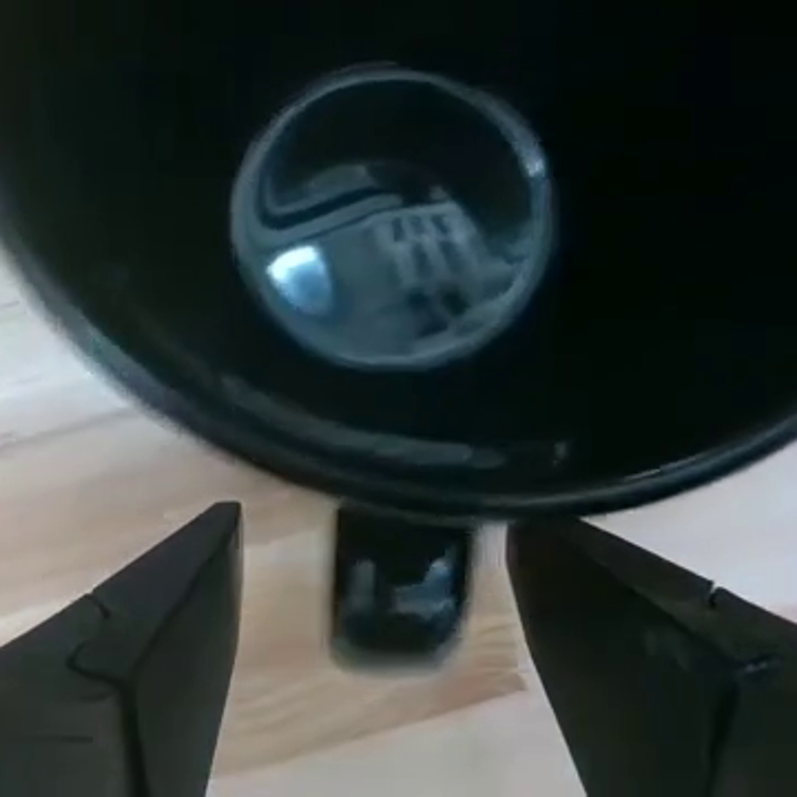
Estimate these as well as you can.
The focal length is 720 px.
### How far am I from the black mug at <727, 162>, measured at the fingertips? Tell me briefly.
2.9 inches, roughly.

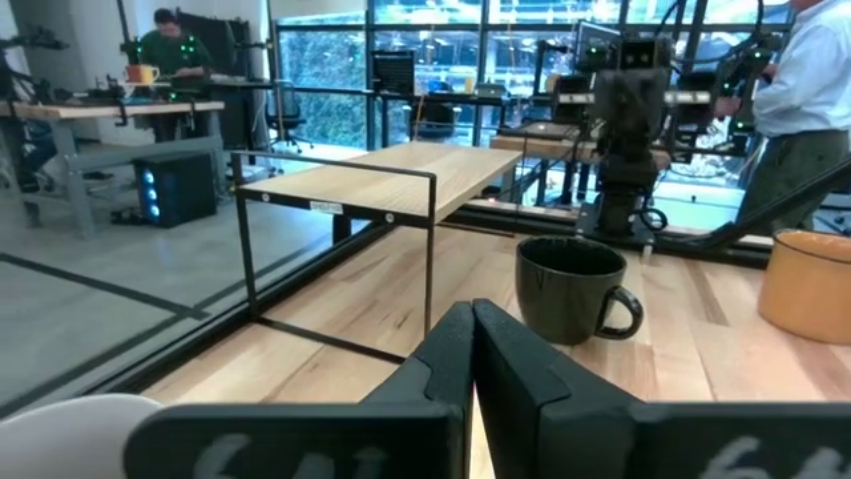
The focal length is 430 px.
### How far am I from the black mug at <565, 304>, measured at the fingertips? Tell me briefly.
12.9 inches, roughly.

